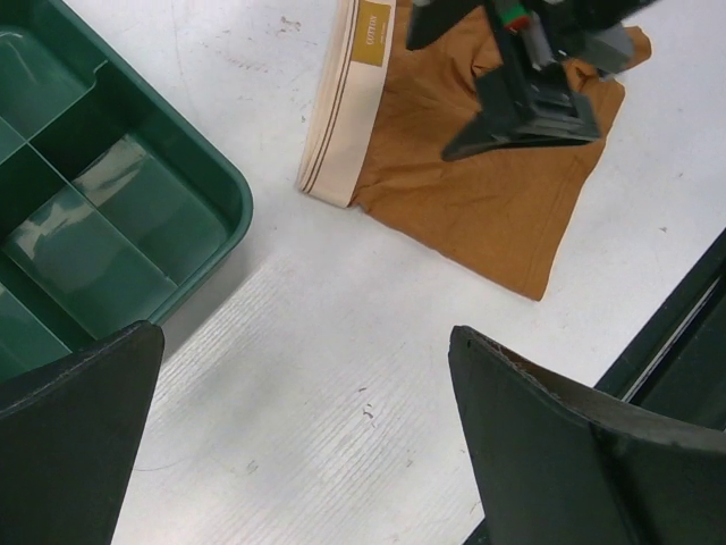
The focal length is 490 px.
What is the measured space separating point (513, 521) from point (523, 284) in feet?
0.94

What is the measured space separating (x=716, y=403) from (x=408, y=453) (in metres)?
0.25

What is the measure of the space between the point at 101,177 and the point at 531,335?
12.63 inches

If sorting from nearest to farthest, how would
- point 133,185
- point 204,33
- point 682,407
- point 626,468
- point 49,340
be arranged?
point 626,468, point 49,340, point 133,185, point 204,33, point 682,407

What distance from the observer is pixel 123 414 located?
0.384 ft

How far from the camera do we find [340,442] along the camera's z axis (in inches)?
12.80

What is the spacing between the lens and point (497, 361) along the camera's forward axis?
112 millimetres

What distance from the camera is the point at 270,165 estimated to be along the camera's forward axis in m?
0.34

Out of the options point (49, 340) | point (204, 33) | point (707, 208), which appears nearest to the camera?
point (49, 340)

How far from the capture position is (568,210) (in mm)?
391

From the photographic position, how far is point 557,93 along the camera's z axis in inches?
7.36

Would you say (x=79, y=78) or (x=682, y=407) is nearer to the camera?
(x=79, y=78)

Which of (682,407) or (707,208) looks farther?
(707,208)

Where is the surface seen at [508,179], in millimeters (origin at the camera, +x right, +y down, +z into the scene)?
(109, -70, 381)

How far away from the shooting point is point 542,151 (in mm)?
390

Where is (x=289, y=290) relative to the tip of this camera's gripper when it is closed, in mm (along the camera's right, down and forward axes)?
(-32, -7, 184)

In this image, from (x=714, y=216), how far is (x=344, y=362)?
0.33 metres

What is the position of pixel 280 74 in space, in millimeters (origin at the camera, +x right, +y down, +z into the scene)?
(-60, -144, 354)

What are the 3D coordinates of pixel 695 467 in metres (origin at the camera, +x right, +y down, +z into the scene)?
(0.035, 0.021, 0.054)

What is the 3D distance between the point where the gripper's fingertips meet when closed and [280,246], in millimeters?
194

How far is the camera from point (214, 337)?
31.5 cm

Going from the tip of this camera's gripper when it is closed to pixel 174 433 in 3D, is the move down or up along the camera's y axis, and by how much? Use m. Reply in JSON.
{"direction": "down", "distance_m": 0.083}

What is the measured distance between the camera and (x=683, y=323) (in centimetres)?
40.6

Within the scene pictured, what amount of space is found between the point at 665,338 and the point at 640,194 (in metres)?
0.12

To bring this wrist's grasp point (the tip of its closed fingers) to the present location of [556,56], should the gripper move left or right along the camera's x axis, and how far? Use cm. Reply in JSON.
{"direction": "right", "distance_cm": 8.3}

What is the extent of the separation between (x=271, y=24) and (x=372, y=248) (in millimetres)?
181

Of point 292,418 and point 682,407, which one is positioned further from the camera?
point 682,407
